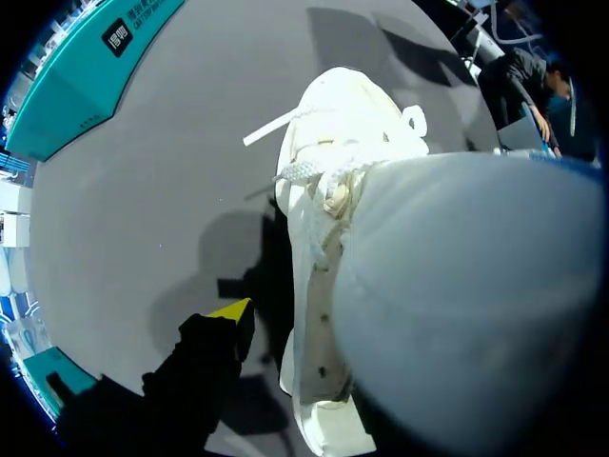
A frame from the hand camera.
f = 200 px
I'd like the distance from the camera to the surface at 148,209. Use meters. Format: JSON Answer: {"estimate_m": 0.149}
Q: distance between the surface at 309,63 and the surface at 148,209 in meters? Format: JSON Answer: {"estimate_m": 0.224}
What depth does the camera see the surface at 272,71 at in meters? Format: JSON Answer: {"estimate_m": 0.163}
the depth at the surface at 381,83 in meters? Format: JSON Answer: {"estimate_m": 0.172}
